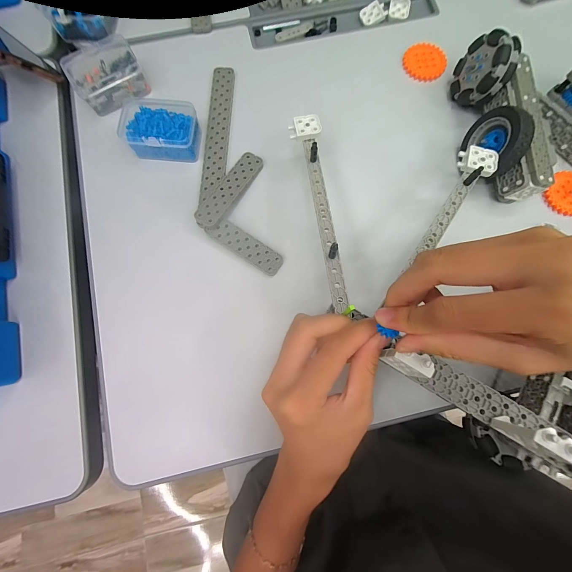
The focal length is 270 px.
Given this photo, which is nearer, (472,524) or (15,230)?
(472,524)

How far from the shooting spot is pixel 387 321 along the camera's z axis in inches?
6.41

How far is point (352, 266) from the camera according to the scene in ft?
0.935

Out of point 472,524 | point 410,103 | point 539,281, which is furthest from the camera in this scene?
point 410,103

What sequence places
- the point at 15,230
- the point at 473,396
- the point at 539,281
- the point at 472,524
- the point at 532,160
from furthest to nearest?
the point at 15,230, the point at 532,160, the point at 472,524, the point at 473,396, the point at 539,281

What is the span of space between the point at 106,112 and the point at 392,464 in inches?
21.36

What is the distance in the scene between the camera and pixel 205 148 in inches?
11.90

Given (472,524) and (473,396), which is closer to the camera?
(473,396)

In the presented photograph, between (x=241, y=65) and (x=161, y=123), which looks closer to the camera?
(x=161, y=123)

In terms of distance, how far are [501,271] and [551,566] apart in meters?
0.213

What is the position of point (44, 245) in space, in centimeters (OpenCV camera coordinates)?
(-28.2, -4.7, 31.3)

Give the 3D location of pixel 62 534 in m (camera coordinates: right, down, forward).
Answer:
(-0.623, 0.692, 0.747)

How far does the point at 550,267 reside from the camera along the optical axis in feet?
0.364

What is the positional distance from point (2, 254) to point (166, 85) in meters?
0.259

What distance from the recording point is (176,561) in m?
0.742

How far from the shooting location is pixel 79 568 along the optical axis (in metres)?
0.741

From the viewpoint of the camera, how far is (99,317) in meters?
0.271

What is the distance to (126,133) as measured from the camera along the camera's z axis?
281 millimetres

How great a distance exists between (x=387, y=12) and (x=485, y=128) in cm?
20.9

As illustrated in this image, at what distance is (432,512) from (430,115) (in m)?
0.418

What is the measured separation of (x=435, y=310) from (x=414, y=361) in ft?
0.165

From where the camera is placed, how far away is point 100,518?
764mm

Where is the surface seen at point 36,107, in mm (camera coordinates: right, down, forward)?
(-311, -223, 334)
